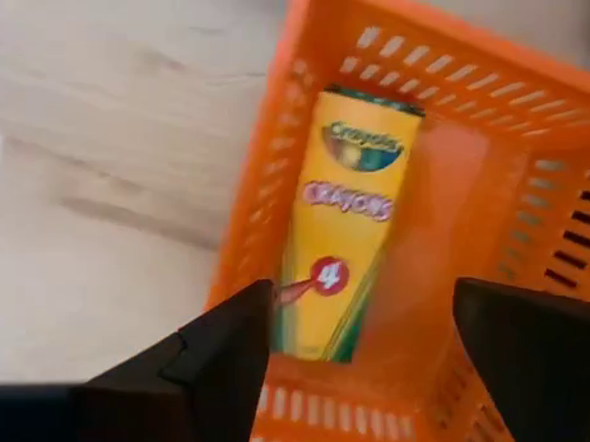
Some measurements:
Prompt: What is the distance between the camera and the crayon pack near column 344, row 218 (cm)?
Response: I'd say 13.8 centimeters.

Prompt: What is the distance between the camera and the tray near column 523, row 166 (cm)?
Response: I'd say 15.9 centimeters.

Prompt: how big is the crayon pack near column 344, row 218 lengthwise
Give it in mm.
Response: I'd say 93 millimeters.

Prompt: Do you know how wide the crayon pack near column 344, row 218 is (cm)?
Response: Somewhere near 3.3 centimeters.

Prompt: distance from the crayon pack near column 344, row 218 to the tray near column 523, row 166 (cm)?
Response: Approximately 7.6 centimeters.

